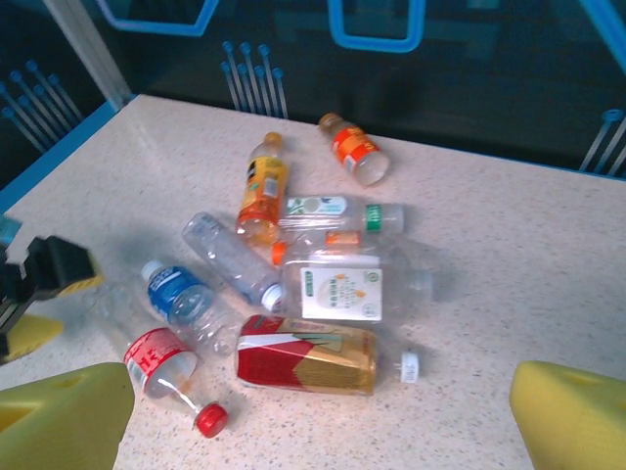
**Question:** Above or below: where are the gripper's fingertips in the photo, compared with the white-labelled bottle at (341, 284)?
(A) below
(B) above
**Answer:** A

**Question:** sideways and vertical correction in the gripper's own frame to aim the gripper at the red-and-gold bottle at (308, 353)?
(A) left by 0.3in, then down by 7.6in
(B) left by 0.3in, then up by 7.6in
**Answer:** A

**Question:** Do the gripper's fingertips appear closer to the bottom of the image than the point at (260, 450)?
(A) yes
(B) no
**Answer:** B

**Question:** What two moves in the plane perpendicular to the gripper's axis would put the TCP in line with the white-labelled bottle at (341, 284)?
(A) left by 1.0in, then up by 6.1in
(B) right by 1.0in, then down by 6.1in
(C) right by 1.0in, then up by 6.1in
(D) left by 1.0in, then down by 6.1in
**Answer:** B

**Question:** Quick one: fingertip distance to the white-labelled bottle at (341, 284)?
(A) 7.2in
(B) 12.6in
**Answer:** B

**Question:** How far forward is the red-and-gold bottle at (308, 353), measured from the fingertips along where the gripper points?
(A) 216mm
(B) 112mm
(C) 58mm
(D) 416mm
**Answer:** A

